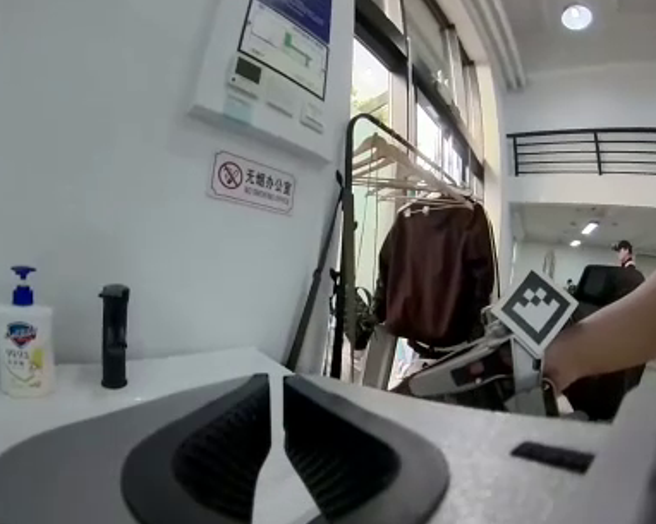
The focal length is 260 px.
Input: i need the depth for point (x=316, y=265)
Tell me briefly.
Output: From the lens, point (x=316, y=265) is about 81.9 cm away.
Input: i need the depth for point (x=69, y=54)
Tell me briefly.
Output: From the lens, point (x=69, y=54) is about 25.3 cm away.
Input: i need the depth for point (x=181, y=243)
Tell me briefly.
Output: From the lens, point (x=181, y=243) is about 50.1 cm away.
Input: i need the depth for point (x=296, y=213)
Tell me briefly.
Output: From the lens, point (x=296, y=213) is about 73.8 cm away.
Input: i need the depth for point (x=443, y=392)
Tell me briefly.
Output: From the lens, point (x=443, y=392) is about 27.2 cm away.
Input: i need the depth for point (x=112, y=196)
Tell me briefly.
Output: From the lens, point (x=112, y=196) is about 38.1 cm away.
